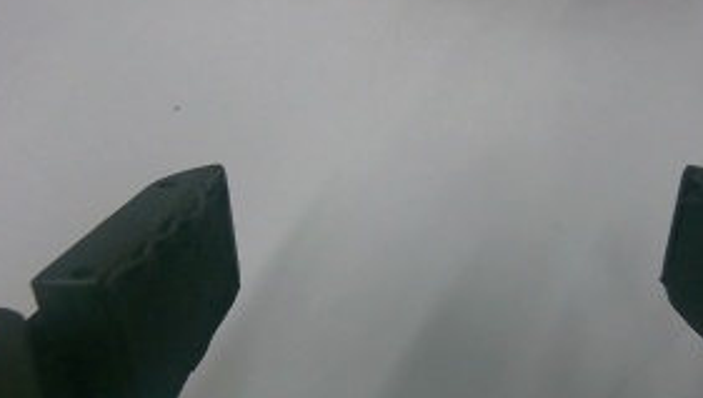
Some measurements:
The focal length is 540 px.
How far is the surface at [536, 339] from the surface at [108, 304]? (in centimetres) Digits only. -> 9
What's the z-distance of the surface at [18, 78] from the camera? (in centimetres) Digits only. -> 24
dist the surface at [303, 331] to the surface at [589, 281]? (in centimetres) Digits only. -> 7
